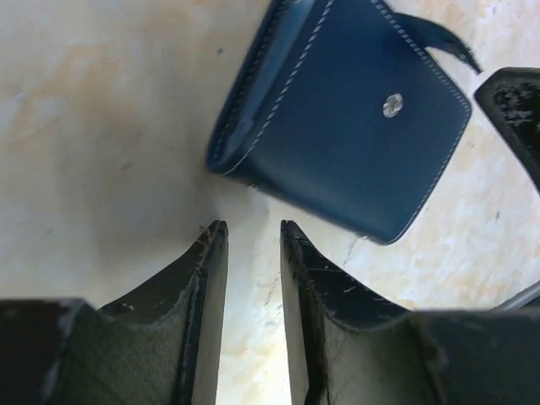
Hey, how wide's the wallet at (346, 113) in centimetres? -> approximately 7.5 cm
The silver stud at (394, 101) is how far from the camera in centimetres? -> approximately 15.4 cm
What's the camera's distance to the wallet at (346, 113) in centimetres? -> approximately 14.3 cm
